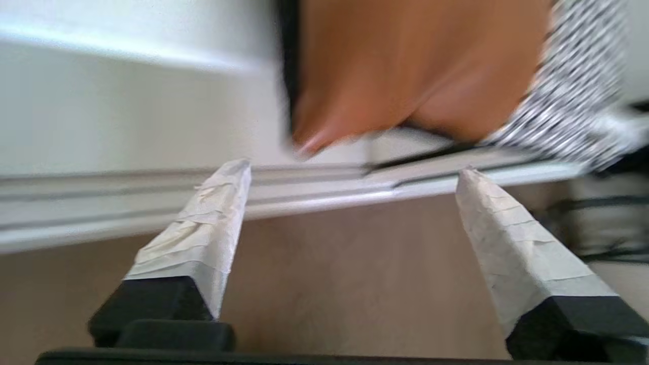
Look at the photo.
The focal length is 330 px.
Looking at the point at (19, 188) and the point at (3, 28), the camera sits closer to the point at (3, 28).
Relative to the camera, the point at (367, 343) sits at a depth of 0.93 m.
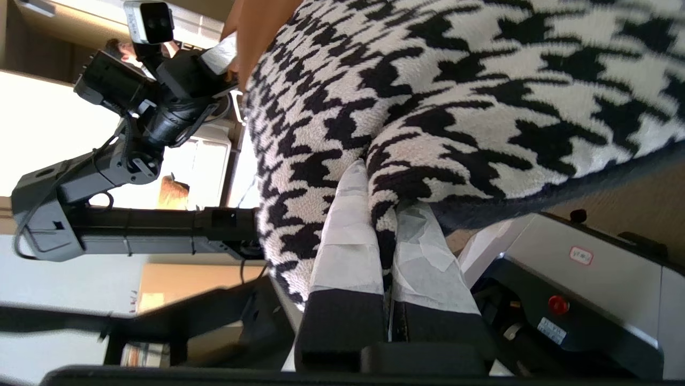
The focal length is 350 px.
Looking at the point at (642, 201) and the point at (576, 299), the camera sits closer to the point at (576, 299).
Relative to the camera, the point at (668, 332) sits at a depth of 0.41 m.
